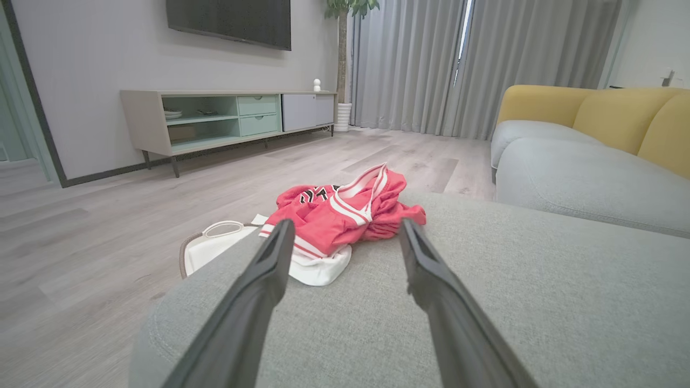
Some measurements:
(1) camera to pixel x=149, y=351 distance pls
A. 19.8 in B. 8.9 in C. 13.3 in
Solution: B. 8.9 in
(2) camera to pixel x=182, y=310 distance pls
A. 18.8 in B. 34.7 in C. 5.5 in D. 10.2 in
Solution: D. 10.2 in
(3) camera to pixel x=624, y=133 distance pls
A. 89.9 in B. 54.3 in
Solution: B. 54.3 in
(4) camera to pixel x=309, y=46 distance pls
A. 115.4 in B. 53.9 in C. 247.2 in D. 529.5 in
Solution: A. 115.4 in
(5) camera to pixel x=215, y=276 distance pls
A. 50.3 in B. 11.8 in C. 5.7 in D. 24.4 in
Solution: B. 11.8 in
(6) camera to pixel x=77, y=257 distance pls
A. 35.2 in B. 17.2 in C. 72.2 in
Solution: A. 35.2 in
